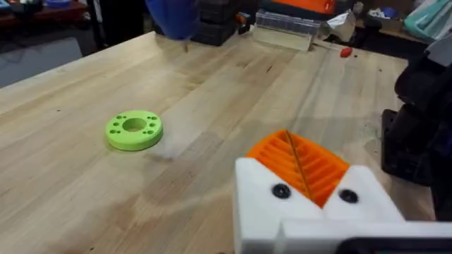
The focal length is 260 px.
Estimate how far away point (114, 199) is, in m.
0.333
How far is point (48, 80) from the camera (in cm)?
55.5
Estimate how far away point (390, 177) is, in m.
0.402
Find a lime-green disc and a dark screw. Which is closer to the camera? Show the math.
Lime-green disc: at (134, 129), depth ≈ 44.1 cm
Dark screw: at (280, 190), depth ≈ 11.3 cm
Depths: 11.3 < 44.1
Answer: dark screw
